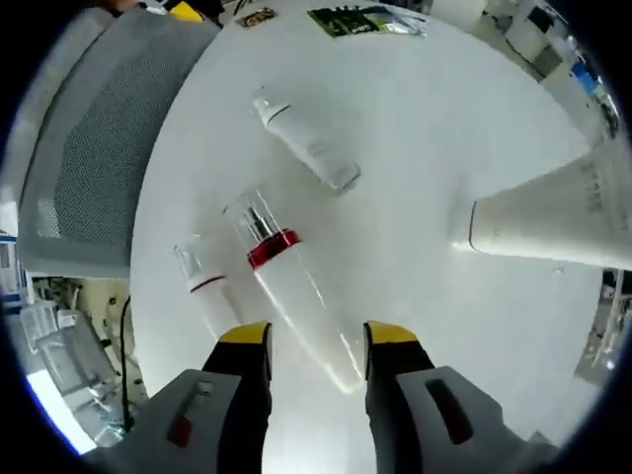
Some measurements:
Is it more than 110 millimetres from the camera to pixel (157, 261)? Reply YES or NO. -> YES
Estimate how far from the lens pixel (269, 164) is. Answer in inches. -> Roughly 7.0 inches
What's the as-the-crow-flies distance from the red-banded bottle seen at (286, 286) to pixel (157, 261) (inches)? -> Roughly 6.3 inches
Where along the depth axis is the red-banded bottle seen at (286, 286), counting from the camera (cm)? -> Roughly 13.7 centimetres
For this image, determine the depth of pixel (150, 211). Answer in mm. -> Roughly 182 millimetres
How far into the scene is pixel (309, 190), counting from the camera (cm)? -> Roughly 17.4 centimetres
